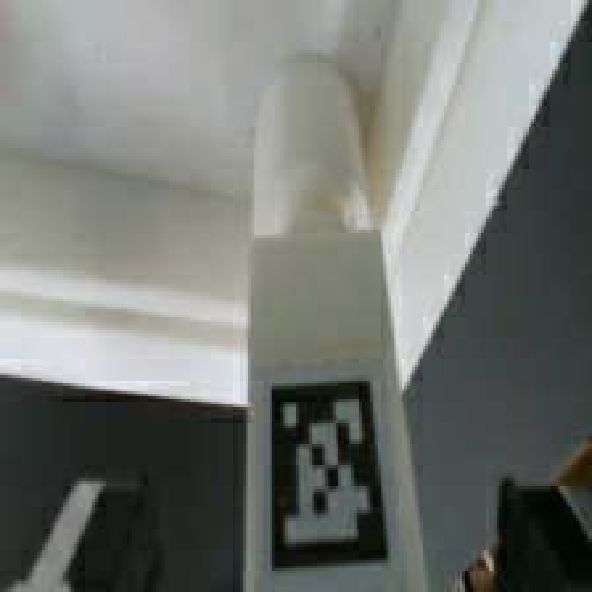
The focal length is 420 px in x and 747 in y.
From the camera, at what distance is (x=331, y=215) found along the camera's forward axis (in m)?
0.103

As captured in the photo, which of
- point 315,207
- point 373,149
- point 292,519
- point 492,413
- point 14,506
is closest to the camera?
point 292,519

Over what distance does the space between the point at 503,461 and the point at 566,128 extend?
0.145 meters

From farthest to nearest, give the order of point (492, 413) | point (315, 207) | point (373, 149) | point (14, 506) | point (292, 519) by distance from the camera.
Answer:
point (14, 506), point (492, 413), point (373, 149), point (315, 207), point (292, 519)

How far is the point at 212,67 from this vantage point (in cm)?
11.9

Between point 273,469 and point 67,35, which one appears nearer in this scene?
point 273,469

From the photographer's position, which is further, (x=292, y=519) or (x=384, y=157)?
(x=384, y=157)

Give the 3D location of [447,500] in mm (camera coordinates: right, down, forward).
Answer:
(96, 77, 273)

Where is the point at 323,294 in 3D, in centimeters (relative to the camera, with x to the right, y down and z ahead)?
(0.5, 0.0, 9.1)

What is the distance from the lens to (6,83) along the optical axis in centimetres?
11.8

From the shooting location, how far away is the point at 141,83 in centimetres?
12.0

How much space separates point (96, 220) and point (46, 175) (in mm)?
18

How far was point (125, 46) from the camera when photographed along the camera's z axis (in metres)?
0.115

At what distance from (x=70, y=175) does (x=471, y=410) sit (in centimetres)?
19.4

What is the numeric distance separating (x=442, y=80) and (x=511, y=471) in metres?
0.209

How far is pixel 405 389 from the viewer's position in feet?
0.684

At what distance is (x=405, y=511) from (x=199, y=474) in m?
0.183

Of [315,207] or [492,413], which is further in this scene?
[492,413]

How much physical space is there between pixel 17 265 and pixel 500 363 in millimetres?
196

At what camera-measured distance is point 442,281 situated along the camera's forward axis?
12.6cm

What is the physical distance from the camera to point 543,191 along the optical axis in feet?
0.500

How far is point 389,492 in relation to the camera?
7.6 centimetres

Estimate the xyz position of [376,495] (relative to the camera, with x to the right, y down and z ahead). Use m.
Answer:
(0.014, 0.021, 0.076)
